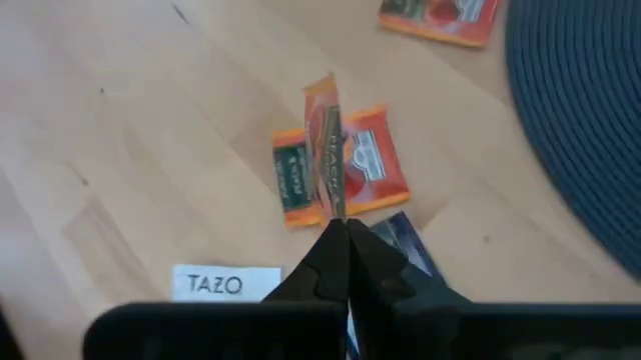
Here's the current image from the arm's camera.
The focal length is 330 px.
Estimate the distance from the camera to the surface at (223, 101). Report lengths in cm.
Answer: 23.2cm
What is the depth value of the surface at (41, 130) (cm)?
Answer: 25.6cm
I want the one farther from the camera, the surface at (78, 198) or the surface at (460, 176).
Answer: the surface at (78, 198)
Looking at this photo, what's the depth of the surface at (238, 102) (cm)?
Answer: 23.0cm
